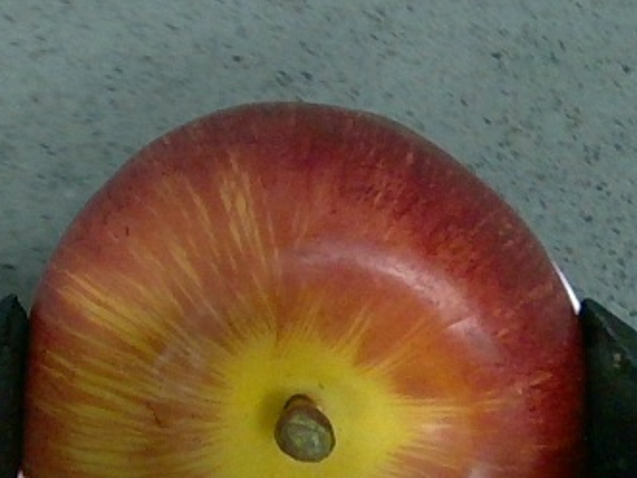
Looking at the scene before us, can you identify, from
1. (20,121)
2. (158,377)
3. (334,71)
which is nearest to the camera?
(158,377)

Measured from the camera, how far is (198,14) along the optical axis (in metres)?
0.254

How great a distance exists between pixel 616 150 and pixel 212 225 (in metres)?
0.225

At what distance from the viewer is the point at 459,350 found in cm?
8.6

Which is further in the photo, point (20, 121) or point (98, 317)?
point (20, 121)

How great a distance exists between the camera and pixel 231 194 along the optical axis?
8.7cm

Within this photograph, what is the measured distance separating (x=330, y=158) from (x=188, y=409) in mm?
33

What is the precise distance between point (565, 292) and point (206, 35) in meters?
0.184

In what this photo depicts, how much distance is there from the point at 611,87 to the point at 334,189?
225 millimetres

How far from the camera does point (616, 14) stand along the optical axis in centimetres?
29.1

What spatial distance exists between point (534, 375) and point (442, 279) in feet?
0.048

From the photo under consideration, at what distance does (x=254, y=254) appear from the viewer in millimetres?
85

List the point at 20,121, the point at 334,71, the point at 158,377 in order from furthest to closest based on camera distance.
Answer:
1. the point at 334,71
2. the point at 20,121
3. the point at 158,377

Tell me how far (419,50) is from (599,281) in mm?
97

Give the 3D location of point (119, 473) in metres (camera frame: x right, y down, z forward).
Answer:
(-0.022, 0.026, 0.084)

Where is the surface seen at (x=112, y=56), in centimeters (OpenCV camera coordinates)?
(-6.8, -6.0, 24.3)

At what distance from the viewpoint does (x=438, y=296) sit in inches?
3.39

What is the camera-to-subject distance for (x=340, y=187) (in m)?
0.088

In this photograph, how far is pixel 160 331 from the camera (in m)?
0.084

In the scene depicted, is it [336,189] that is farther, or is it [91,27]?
[91,27]

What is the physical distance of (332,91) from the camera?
0.258m

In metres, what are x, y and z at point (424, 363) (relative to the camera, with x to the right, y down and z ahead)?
(0.011, 0.013, 0.086)

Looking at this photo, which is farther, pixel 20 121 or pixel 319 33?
pixel 319 33
